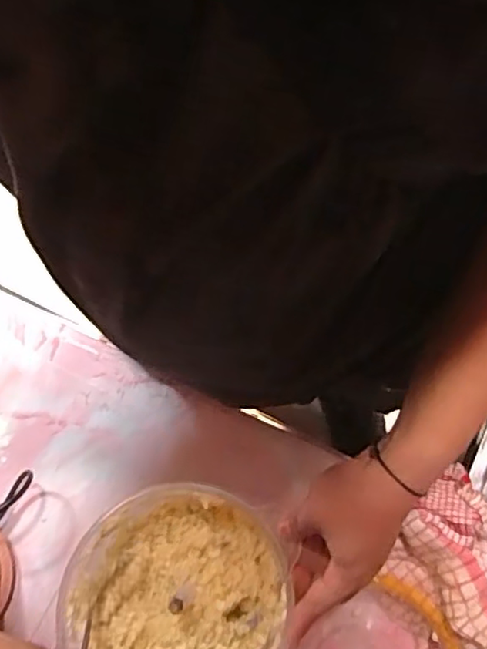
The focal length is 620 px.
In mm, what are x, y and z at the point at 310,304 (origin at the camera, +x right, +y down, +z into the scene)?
(38, -12, 335)

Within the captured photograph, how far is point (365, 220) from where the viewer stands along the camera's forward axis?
0.28 meters

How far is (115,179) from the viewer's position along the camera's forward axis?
258mm

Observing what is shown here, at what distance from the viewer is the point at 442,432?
38.9 centimetres

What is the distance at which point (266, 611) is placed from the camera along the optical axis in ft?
1.69

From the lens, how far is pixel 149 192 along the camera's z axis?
0.26 meters

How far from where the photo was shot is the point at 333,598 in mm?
442

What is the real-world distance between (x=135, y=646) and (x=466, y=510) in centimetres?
29.0

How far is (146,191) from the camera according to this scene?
0.26 metres

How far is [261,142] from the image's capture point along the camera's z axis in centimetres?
23.8

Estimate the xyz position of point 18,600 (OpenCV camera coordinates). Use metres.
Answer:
(-0.198, 0.244, 0.588)

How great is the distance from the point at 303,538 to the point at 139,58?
37.5cm

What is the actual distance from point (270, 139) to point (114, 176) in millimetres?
67

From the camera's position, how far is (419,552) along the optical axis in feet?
1.70

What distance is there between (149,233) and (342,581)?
0.946 feet

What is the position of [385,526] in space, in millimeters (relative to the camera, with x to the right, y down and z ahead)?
(97, 132, 412)

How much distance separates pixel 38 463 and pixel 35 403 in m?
0.06

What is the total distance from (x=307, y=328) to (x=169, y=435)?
289 mm
